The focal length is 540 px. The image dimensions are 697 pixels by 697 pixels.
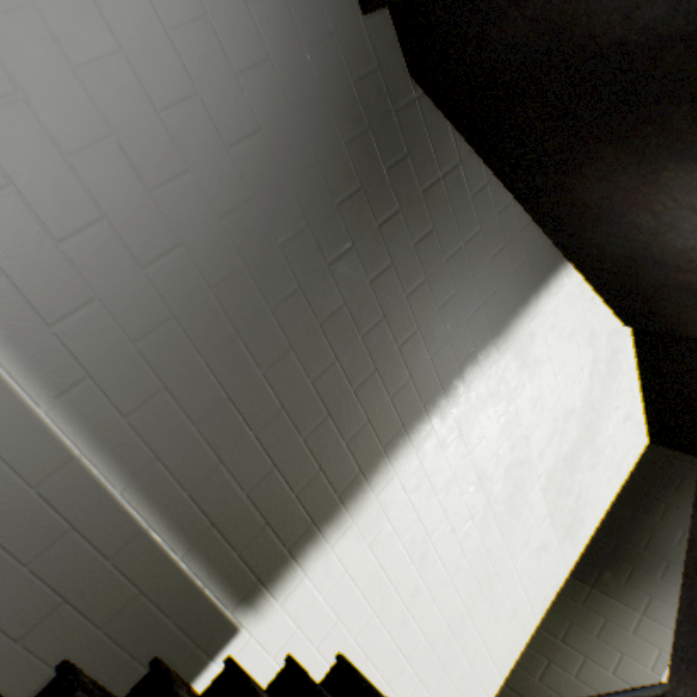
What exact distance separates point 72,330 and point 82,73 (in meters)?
0.78

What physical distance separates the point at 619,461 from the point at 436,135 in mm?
3656

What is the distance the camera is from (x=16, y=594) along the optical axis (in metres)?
1.85

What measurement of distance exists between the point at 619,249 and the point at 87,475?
2981 millimetres

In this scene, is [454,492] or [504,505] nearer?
[454,492]

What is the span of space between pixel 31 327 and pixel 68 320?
10 cm

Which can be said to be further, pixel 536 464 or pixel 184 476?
pixel 536 464

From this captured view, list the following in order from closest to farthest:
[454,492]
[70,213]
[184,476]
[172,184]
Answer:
[70,213], [172,184], [184,476], [454,492]

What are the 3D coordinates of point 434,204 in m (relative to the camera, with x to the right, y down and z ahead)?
(0.44, -0.73, 2.70)

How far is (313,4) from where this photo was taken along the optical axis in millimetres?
2069

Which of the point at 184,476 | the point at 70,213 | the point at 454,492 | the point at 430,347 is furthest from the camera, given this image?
the point at 454,492

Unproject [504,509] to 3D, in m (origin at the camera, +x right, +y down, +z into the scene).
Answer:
(1.07, 1.08, 3.70)

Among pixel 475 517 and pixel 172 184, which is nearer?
pixel 172 184

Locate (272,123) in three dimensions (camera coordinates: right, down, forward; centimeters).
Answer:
(-29, -87, 207)

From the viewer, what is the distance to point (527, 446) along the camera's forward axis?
375 centimetres

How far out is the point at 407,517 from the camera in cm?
305

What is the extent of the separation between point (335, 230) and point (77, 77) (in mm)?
1081

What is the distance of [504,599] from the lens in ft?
12.9

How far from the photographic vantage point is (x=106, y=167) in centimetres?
174

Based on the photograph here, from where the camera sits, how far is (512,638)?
413cm

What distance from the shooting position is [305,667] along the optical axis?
2763 millimetres

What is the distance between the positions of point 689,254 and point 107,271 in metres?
2.88

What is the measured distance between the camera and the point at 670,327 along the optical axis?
3976 mm
